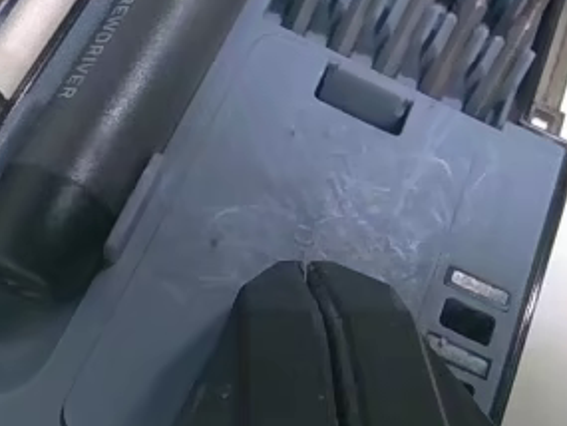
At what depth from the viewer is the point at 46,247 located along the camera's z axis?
92 mm

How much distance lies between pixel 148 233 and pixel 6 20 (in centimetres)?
4.0

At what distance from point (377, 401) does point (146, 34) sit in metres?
0.07

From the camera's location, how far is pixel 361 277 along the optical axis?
0.09 m

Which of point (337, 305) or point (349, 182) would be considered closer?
point (337, 305)

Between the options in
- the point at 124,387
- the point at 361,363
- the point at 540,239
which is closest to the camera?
the point at 361,363

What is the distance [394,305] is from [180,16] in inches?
2.14

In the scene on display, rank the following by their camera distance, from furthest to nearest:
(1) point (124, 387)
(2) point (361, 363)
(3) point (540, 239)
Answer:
(3) point (540, 239) > (1) point (124, 387) > (2) point (361, 363)

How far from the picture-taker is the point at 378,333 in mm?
75

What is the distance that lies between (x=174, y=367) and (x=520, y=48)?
0.250 feet

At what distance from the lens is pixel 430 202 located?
115mm

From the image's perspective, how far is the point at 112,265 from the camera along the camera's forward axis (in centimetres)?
9.9

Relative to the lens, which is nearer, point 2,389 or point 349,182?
point 2,389

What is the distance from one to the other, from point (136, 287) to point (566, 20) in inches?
3.39

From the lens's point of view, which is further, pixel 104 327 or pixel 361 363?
pixel 104 327

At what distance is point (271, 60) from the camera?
0.390ft

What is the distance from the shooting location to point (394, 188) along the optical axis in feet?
0.38

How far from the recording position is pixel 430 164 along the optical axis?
118 mm

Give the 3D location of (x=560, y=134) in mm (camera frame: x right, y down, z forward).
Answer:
(44, -12, 127)

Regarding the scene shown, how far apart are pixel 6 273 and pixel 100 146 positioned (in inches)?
0.78

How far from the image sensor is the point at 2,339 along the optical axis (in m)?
0.09

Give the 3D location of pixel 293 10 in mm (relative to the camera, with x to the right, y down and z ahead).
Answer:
(1, -31, 123)

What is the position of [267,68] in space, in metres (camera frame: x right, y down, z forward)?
(-0.003, -0.022, 0.118)
